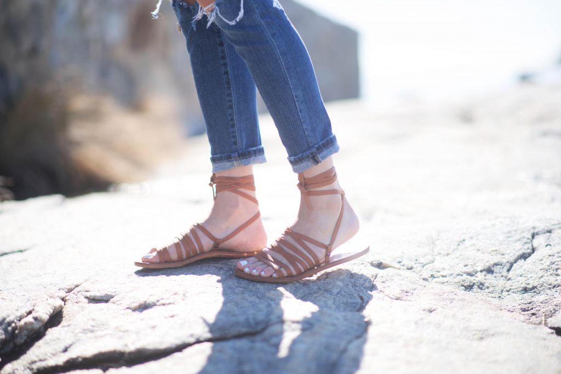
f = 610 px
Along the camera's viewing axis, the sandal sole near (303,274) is 109 cm out.
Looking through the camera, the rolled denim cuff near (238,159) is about 118 cm away.
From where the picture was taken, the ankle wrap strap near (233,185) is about 120 cm away.
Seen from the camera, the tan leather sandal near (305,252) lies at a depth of 110 cm.
